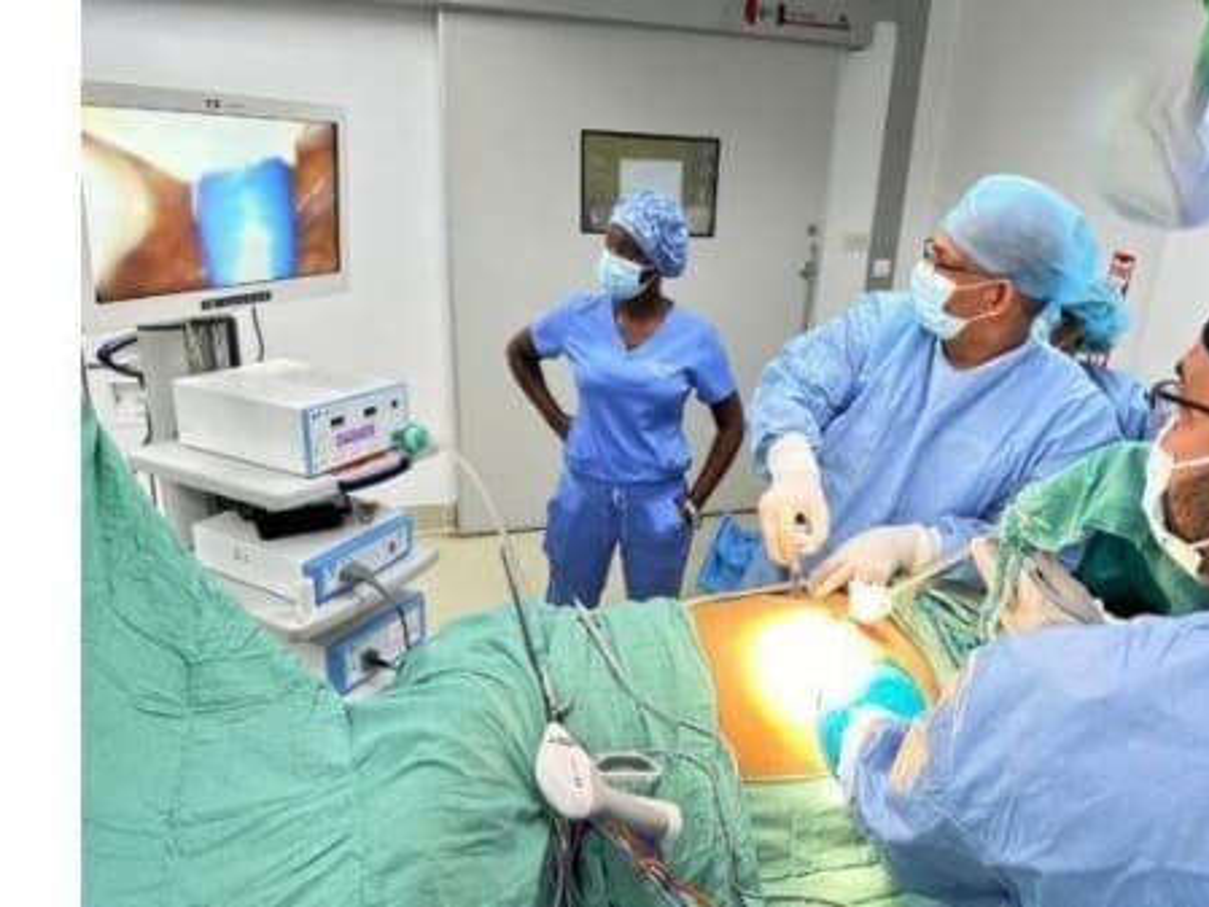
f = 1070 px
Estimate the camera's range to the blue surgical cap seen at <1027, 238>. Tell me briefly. Depth: 6.2 ft.
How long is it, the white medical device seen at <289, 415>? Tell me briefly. I make the white medical device seen at <289, 415> about 1.2 ft.
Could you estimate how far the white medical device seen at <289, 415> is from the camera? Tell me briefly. It's roughly 5.4 ft from the lens.
